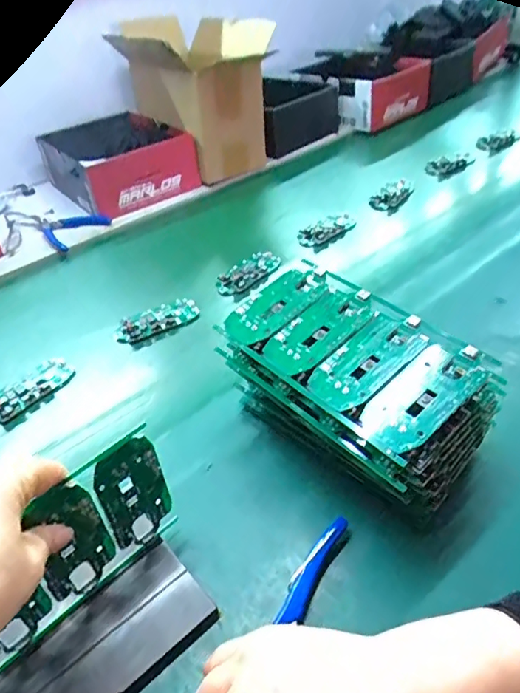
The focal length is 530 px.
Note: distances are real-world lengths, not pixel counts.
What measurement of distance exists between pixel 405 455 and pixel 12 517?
22.9cm

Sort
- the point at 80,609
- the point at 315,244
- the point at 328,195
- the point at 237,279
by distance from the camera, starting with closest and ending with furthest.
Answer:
the point at 80,609 < the point at 237,279 < the point at 315,244 < the point at 328,195

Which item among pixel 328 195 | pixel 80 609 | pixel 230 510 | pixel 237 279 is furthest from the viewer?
pixel 328 195

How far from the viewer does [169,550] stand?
15.01 inches

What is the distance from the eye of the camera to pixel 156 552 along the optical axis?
38.1 cm

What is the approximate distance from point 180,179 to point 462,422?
24.86 inches

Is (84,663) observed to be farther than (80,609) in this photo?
No

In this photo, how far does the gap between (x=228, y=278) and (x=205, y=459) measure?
0.896 ft

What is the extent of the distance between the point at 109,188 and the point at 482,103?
786mm

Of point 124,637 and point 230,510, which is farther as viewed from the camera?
point 230,510

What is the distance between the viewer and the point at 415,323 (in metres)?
0.404

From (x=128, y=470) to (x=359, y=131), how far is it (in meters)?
0.869

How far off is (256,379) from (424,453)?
5.45 inches

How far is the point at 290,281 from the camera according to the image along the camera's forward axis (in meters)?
0.450

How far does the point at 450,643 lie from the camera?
273 millimetres

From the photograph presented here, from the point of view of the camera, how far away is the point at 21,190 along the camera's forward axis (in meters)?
0.917

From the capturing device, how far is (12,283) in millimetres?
732

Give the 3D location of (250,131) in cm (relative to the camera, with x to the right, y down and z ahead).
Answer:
(-1.6, -34.7, 85.1)

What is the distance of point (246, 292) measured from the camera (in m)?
0.647

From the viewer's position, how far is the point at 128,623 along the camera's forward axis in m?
0.343

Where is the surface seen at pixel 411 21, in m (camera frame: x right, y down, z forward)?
(0.319, -0.684, 1.105)

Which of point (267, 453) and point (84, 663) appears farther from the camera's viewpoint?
point (267, 453)

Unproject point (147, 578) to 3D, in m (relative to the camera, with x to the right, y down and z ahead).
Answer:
(-0.079, 0.162, 0.367)
